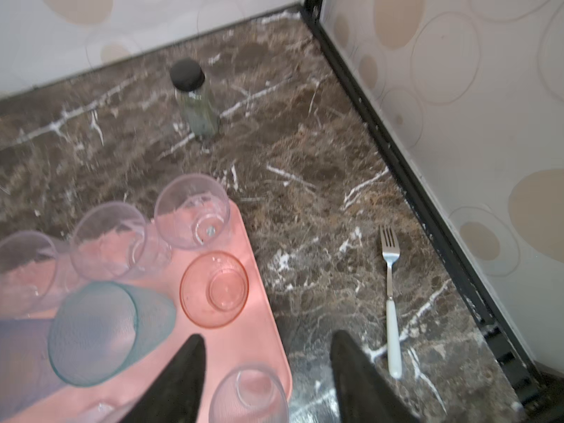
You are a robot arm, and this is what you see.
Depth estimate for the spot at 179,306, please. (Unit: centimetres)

Looking through the camera, the spot at 179,306 is about 31.3 centimetres away.

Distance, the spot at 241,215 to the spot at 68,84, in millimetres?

The real-world distance between the spot at 241,215 and the spot at 68,84 is approximately 412 millimetres.

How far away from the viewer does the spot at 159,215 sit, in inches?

Relative to the camera, the spot at 159,215 sits at a depth of 10.3 inches.

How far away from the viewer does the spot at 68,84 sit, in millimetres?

The spot at 68,84 sits 418 millimetres from the camera.

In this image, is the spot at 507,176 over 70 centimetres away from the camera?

No.

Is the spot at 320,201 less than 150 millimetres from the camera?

No.

